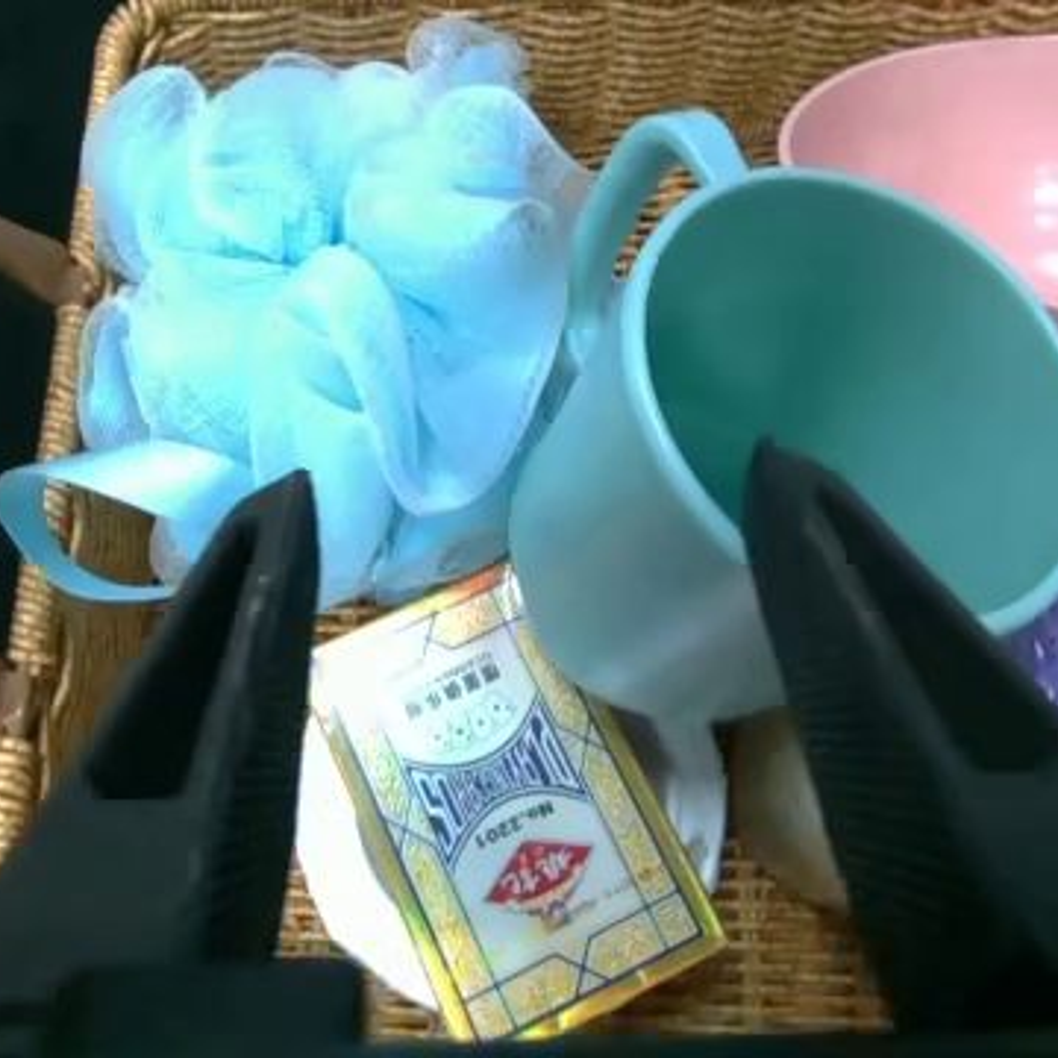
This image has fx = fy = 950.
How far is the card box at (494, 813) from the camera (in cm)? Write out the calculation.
Actual size ≈ 6.1 cm
Edge pixels: (380, 871), (627, 748)
Apparent size = √((627 − 380)² + (871 − 748)²) = 276 px
Distance = focal length × actual size ÷ apparent size = 950 × 6.1 ÷ 276 = 21.0 cm
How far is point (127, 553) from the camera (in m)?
0.25
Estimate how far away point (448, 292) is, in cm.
19.2
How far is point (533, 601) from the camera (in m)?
0.20
